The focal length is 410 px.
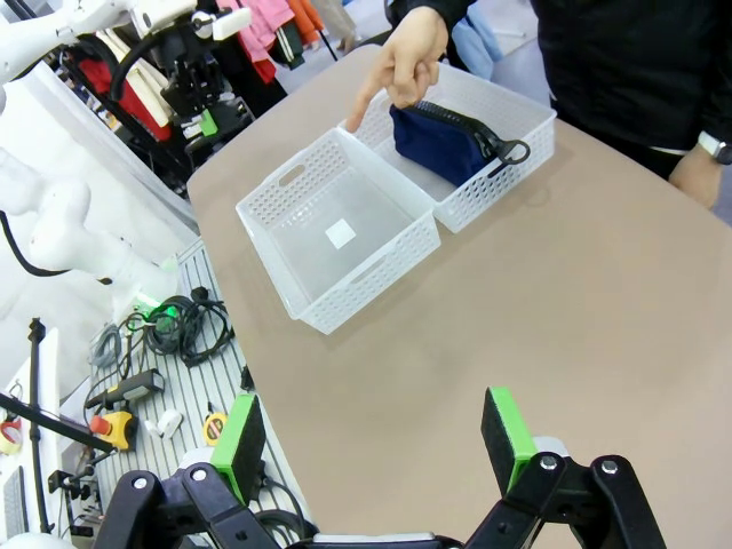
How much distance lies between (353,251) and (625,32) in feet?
1.66

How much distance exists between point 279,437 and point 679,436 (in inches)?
17.74

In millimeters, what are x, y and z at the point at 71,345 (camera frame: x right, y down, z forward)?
(-1689, 359, 1942)

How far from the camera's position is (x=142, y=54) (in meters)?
0.44

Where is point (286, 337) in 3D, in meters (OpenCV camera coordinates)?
(-0.110, 0.075, 0.563)

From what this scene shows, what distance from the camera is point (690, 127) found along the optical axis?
450 millimetres

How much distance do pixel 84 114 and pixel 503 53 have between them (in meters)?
2.33

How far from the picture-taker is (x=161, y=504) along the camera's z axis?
0.285 feet

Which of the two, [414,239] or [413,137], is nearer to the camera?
[414,239]

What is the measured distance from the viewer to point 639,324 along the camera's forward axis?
1.211 feet

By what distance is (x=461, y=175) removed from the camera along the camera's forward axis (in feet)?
1.79

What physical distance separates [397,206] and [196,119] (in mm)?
322

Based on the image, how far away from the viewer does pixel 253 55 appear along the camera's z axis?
5.161 ft

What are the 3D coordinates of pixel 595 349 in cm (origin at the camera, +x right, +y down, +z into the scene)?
(23.5, 6.8, 38.0)

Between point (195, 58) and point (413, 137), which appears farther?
point (413, 137)

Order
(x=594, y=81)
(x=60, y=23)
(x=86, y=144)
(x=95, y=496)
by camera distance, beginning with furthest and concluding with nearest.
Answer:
(x=86, y=144), (x=95, y=496), (x=594, y=81), (x=60, y=23)

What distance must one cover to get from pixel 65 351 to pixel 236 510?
8.320 feet

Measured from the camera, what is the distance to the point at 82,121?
140.8cm

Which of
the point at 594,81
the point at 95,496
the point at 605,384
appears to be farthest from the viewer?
the point at 95,496

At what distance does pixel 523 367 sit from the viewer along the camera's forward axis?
40.7 cm

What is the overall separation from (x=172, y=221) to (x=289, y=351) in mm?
1814

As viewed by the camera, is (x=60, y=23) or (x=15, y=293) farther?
(x=15, y=293)

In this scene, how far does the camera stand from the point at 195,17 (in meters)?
0.43
